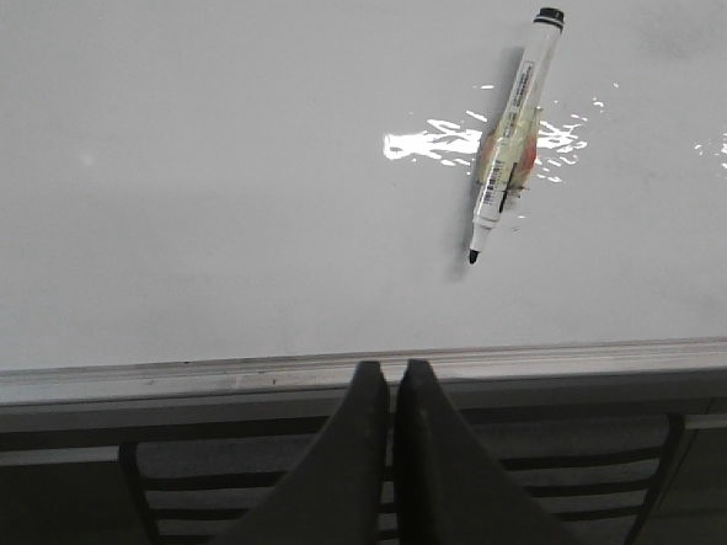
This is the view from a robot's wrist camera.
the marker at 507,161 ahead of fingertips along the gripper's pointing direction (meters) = 0.21
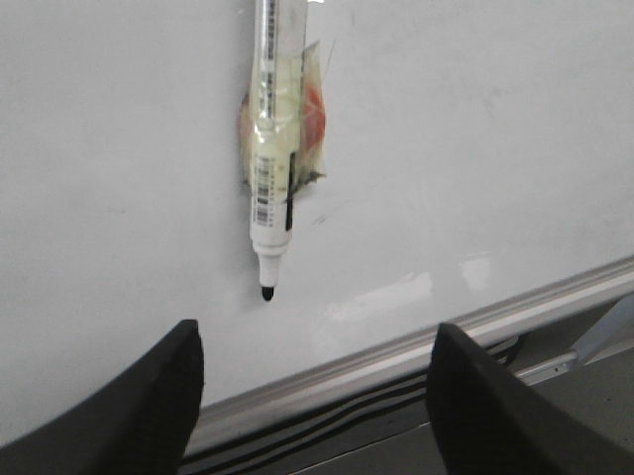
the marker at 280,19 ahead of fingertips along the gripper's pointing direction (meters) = 0.06
